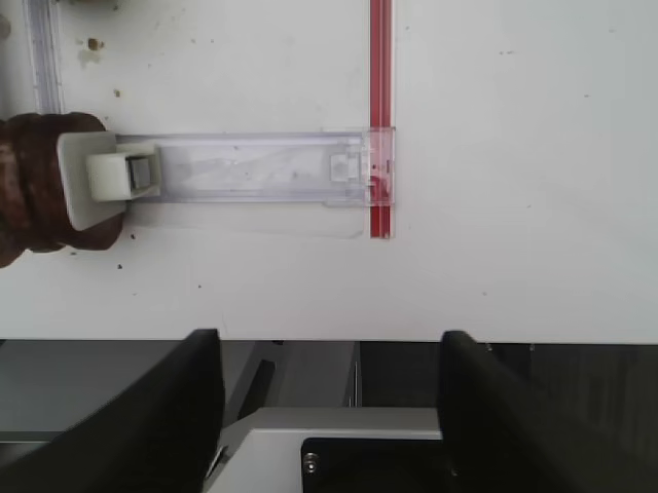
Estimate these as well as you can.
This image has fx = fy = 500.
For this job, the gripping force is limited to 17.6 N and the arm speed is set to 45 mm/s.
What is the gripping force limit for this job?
17.6 N
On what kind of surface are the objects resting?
A white, flat tabletop
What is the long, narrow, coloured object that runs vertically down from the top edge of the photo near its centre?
A red strip
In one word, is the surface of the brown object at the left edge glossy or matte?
Glossy
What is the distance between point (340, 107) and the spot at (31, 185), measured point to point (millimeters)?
I get 139 mm.
